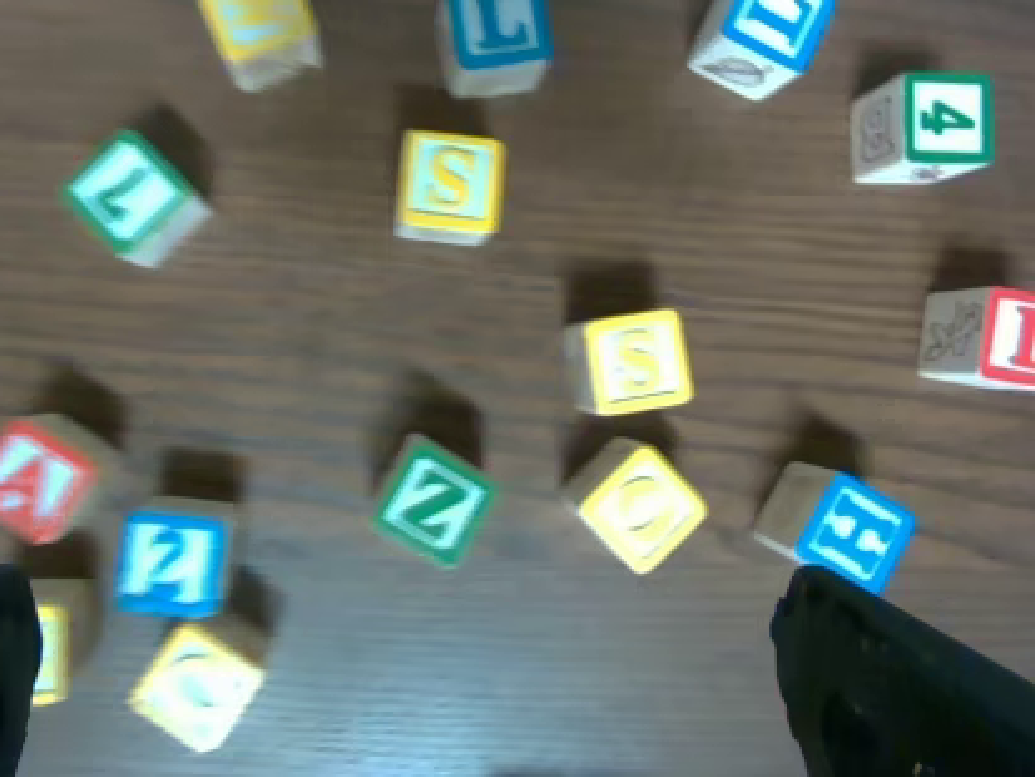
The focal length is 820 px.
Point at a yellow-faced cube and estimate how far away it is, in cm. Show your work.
Pixel: (452, 164)
Opposite edges: (445, 242), (456, 135)
Apparent size = √((456 - 445)² + (242 - 135)²) = 108 px
Real size ≈ 3.4 cm
Distance = focal length × real size / apparent size = 820 × 3.4 / 108 = 25.8 cm
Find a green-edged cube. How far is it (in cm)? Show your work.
Pixel: (439, 492)
Opposite edges: (386, 476), (476, 525)
Apparent size = √((476 - 386)² + (525 - 476)²) = 102 px
Real size ≈ 3.2 cm
Distance = focal length × real size / apparent size = 820 × 3.2 / 102 = 25.7 cm
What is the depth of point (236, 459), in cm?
28.0
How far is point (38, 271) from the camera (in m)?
0.28
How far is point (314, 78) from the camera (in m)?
0.29
